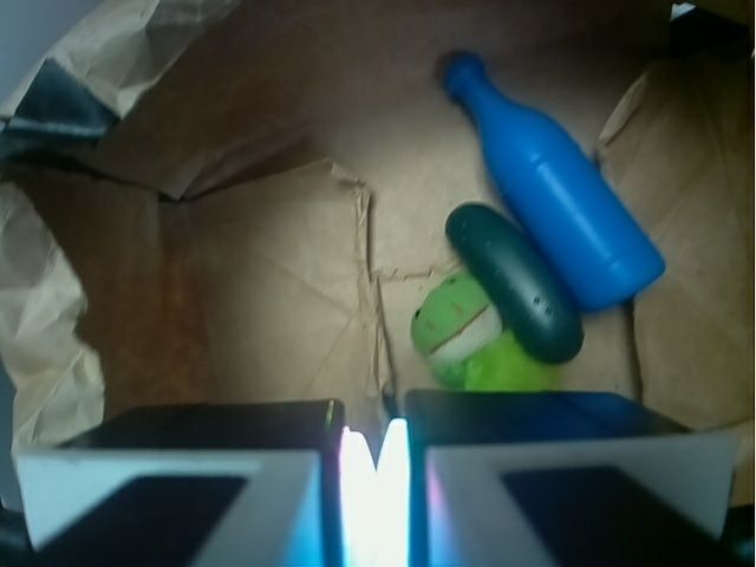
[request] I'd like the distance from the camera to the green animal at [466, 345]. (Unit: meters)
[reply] Looks like 0.141 meters.
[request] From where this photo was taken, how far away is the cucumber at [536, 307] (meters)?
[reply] Close to 0.137 meters.
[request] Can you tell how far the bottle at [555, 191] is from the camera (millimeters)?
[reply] Estimated at 135 millimeters.
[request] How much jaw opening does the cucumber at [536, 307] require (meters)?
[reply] roughly 0.023 meters
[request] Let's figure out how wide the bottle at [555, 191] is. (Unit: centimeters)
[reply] 3.2 centimeters
